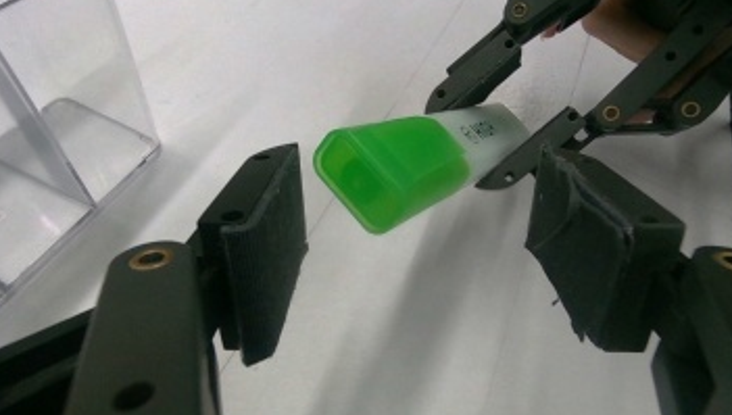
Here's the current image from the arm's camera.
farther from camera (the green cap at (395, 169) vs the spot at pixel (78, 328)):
the green cap at (395, 169)
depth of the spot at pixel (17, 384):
6.5 centimeters
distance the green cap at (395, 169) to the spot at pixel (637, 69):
9.4 centimeters
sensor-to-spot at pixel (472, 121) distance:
14.6 centimeters
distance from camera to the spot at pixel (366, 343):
17.2 centimeters
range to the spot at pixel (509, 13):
15.0 centimeters
